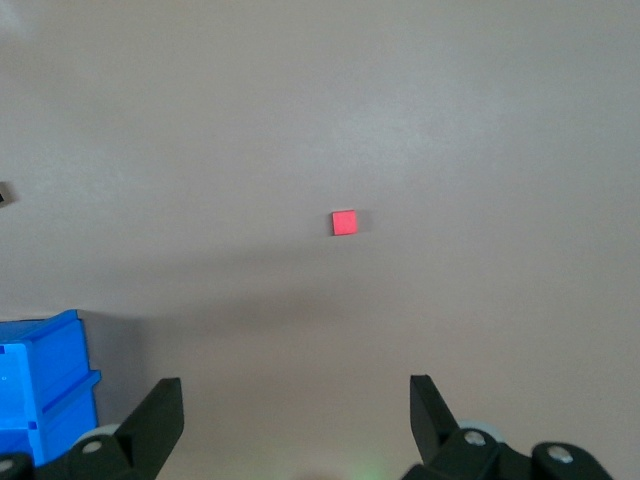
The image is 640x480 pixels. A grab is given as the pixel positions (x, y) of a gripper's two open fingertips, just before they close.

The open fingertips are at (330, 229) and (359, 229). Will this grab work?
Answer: Yes

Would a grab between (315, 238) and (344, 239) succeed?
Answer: No

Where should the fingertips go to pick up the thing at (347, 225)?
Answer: [[328, 222], [361, 220]]

